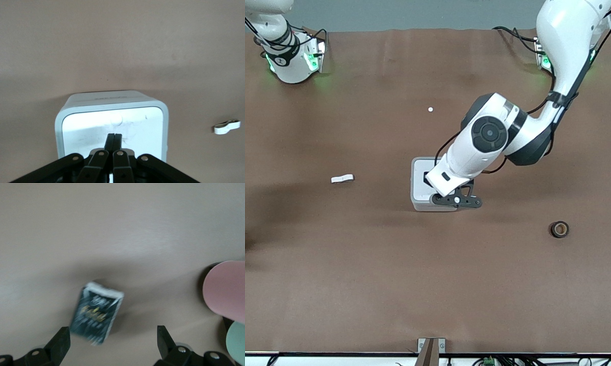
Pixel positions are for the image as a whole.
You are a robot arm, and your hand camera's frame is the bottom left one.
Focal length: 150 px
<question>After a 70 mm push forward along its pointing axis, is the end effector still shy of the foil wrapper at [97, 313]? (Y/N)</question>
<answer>N</answer>
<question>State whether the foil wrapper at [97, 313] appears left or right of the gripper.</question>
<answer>left</answer>
